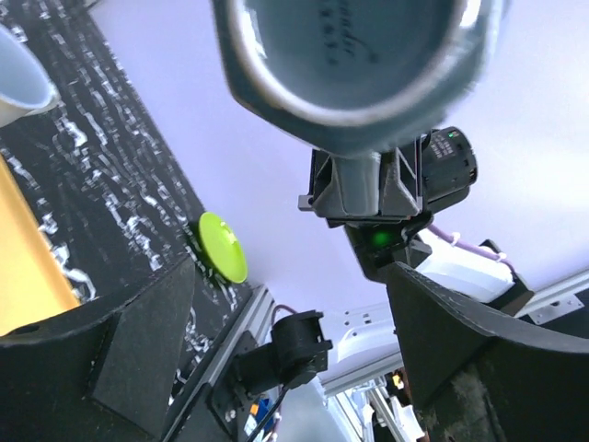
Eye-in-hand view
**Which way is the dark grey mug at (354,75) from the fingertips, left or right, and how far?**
For the dark grey mug at (354,75): 1.6 cm right.

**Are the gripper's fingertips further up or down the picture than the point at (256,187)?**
In the picture, the gripper's fingertips appear further down.

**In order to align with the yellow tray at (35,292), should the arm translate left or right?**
From what I can see, left.

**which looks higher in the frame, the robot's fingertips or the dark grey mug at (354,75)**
The dark grey mug at (354,75) is higher in the frame.

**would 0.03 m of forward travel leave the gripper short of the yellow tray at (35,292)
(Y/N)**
Y.

